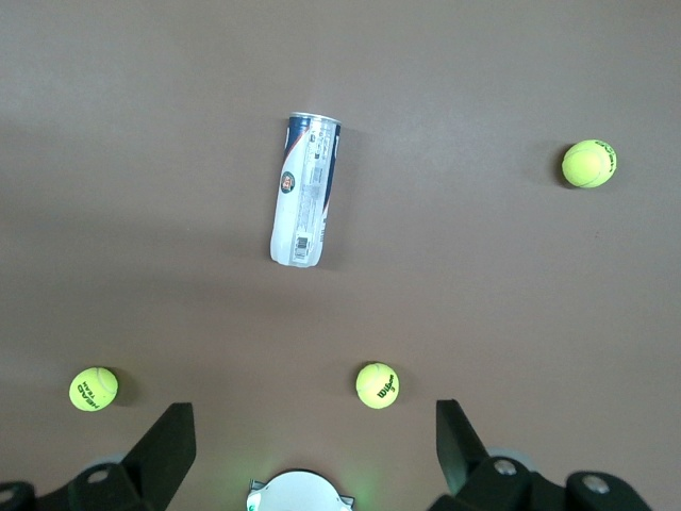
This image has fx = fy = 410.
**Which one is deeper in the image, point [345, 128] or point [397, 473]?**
Point [397, 473].

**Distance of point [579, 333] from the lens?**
66.8 centimetres.

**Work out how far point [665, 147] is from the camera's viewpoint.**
61.0 centimetres.

